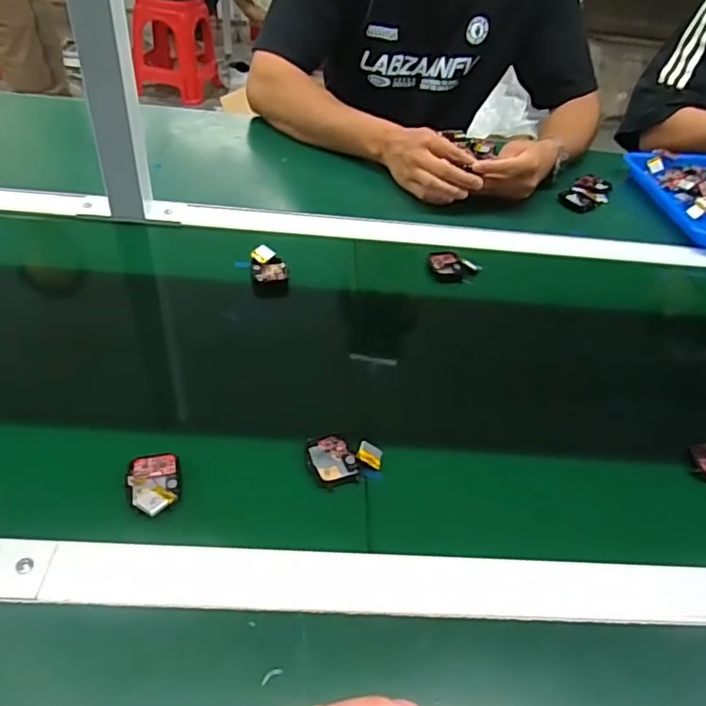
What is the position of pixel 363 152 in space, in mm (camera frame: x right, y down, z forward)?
(15, -282, 826)

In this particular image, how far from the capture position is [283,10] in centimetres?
88.8

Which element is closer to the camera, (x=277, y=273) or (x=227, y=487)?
(x=227, y=487)

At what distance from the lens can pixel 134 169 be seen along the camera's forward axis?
2.093 feet

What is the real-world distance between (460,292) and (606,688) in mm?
414

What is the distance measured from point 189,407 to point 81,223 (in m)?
0.374

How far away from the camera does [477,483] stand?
1.553 feet

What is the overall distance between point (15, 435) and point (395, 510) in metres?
0.284

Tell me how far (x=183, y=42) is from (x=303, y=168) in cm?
209.5

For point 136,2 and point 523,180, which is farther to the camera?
point 136,2

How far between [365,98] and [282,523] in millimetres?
809

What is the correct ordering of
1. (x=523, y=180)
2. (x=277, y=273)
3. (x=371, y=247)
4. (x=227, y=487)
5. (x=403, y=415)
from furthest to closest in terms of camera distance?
1. (x=403, y=415)
2. (x=523, y=180)
3. (x=371, y=247)
4. (x=277, y=273)
5. (x=227, y=487)

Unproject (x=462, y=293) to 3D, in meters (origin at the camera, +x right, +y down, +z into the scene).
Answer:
(0.125, -0.068, 0.668)

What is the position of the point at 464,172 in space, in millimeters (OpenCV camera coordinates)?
(138, -223, 724)

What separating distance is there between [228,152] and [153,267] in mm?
225

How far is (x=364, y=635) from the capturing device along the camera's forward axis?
1.211 feet

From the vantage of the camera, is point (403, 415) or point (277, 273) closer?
point (277, 273)

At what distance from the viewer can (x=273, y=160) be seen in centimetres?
82.9

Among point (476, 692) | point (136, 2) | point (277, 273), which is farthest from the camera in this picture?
point (136, 2)

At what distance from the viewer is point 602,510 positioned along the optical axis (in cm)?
47.8

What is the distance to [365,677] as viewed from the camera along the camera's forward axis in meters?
0.353

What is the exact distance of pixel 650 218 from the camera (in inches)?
32.43

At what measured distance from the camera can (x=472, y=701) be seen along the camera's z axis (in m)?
0.351
